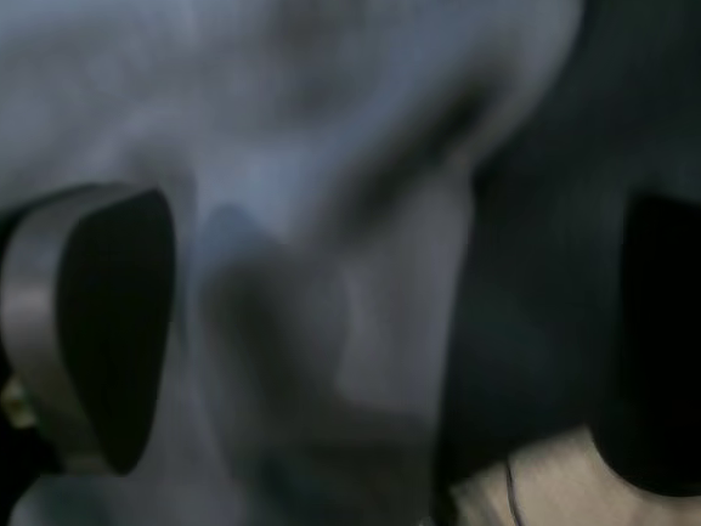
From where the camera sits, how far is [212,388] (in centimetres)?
12.7

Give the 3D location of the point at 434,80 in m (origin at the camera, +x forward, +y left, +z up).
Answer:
(0.114, -0.014, 0.031)

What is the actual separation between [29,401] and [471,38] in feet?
0.29

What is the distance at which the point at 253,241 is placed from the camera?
122 millimetres

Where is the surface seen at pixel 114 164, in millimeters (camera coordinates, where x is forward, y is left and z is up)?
(134, 46, 19)

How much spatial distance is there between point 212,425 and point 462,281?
0.06 m

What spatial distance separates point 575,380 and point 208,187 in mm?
77

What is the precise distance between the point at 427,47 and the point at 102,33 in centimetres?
7.6

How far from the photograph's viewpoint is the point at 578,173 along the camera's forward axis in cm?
10.8

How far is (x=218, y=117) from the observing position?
128 mm

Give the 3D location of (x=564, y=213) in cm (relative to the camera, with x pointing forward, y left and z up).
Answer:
(10.9, -3.6, 0.8)

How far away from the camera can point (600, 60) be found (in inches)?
4.69

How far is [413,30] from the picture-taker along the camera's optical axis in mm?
128

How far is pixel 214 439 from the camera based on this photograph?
128mm

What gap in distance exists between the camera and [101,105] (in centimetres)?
13.2

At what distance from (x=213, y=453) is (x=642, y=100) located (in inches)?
4.08

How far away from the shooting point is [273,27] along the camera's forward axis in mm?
142

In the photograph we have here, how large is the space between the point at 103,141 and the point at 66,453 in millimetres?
73
